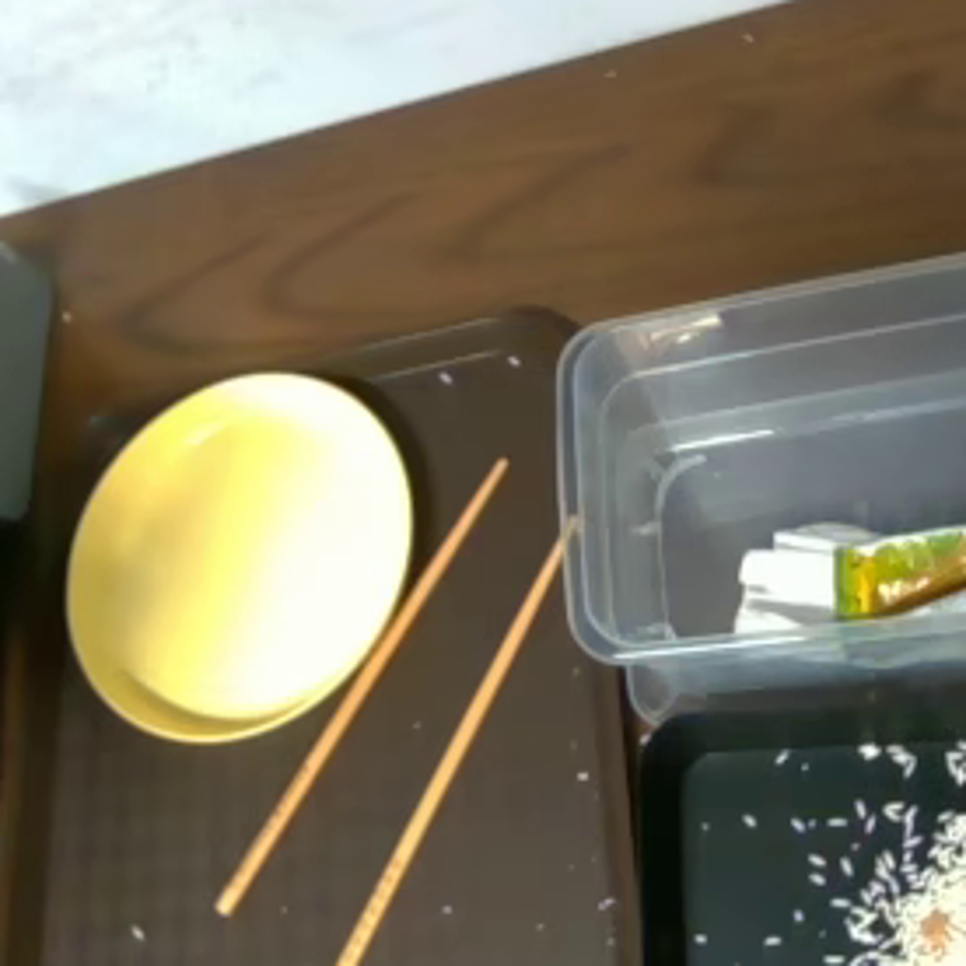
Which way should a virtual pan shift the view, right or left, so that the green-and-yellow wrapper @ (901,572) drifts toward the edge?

left

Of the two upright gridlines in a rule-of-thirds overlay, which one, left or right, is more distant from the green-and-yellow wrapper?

left

